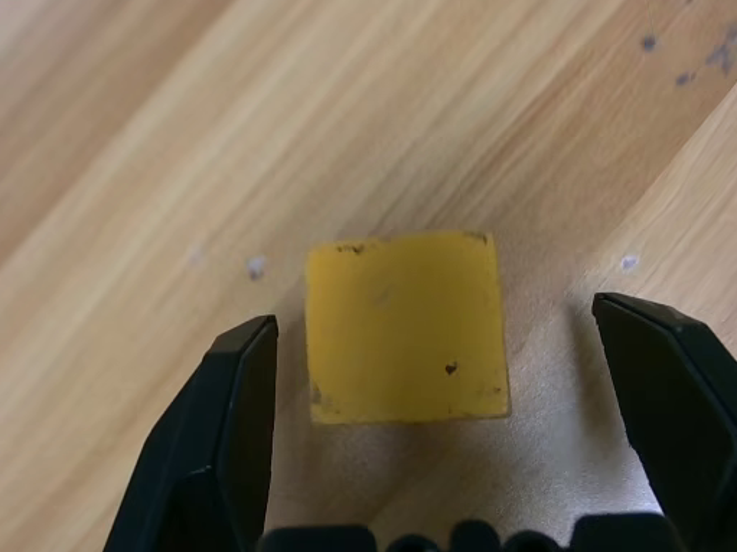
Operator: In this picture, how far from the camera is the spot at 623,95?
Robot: 164 millimeters
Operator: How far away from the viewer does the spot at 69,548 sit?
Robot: 157 millimeters
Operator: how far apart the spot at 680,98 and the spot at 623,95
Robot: 15 millimeters
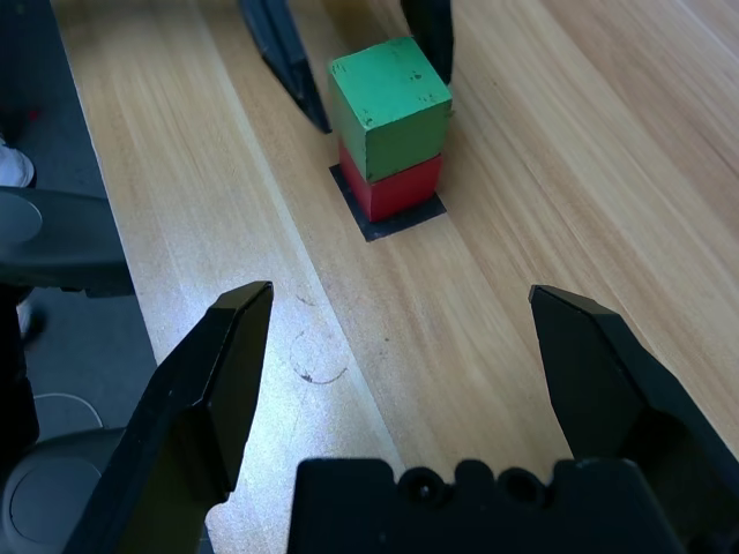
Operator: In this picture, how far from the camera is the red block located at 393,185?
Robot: 230 millimeters
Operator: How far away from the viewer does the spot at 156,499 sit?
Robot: 68 millimeters
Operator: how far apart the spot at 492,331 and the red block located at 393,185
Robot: 90 millimeters
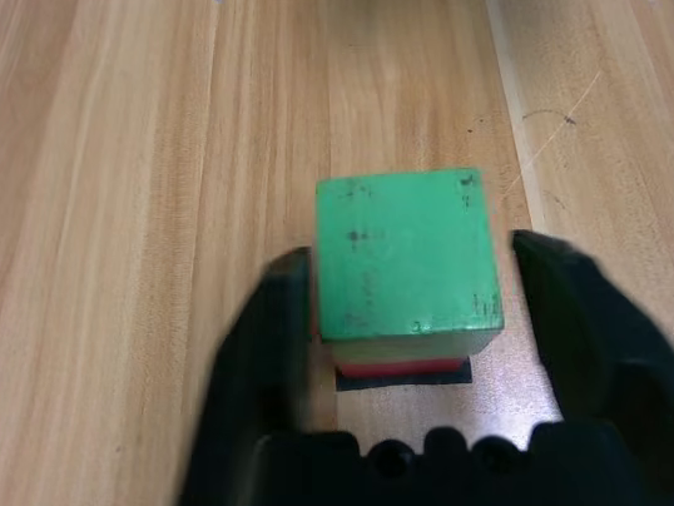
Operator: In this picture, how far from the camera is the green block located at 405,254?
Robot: 119 millimeters
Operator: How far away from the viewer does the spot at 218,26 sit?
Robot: 253 millimeters
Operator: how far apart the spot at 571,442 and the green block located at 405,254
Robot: 64 millimeters
